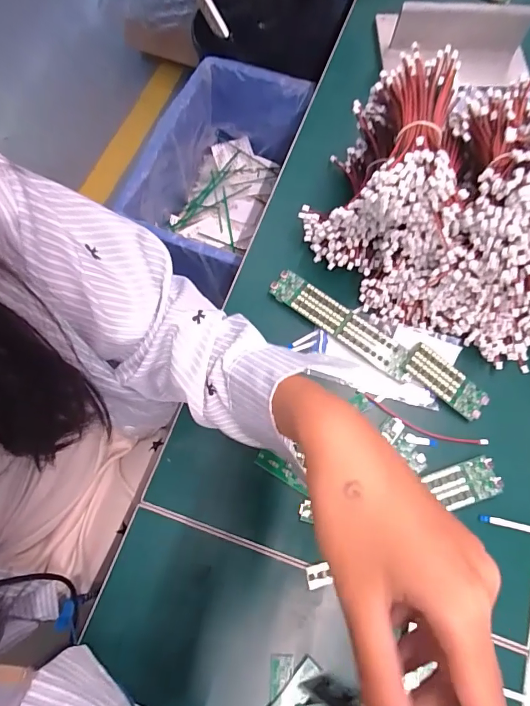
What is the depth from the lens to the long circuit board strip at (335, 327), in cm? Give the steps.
Edges: (272, 283), (405, 374)
Physical span across the line of sight ~ 16.7 cm
Span in the image = sqrt((405 - 272)**2 + (374 - 283)**2) = 161 px
Focal length ~ 410 px
Depth = focal length * physical span / span in the image = 410 * 16.7 / 161 = 42.5 cm
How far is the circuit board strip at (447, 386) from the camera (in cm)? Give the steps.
Edges: (408, 352), (482, 411)
Physical span across the line of sight ~ 9.3 cm
Span in the image = sqrt((482 - 408)**2 + (411 - 352)**2) = 95 px
Depth = focal length * physical span / span in the image = 410 * 9.3 / 95 = 40.1 cm
